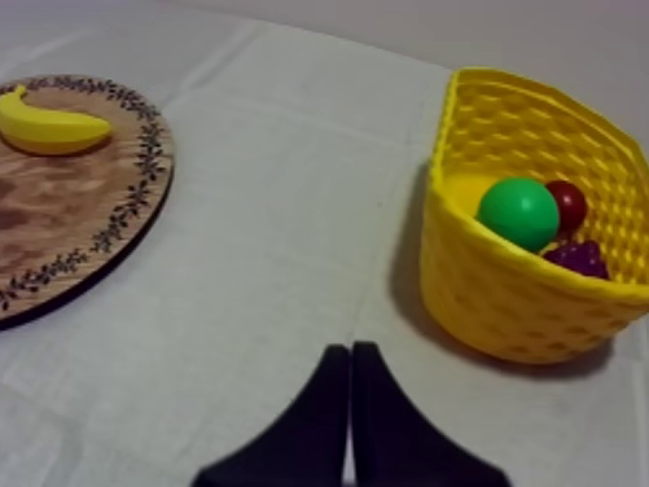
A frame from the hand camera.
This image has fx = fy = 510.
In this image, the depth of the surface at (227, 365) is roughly 11.2 inches.
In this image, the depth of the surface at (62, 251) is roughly 12.2 inches.
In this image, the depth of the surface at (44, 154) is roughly 15.0 inches.
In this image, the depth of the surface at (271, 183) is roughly 15.6 inches.
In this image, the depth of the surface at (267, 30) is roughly 23.2 inches.
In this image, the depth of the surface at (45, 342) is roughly 10.6 inches.
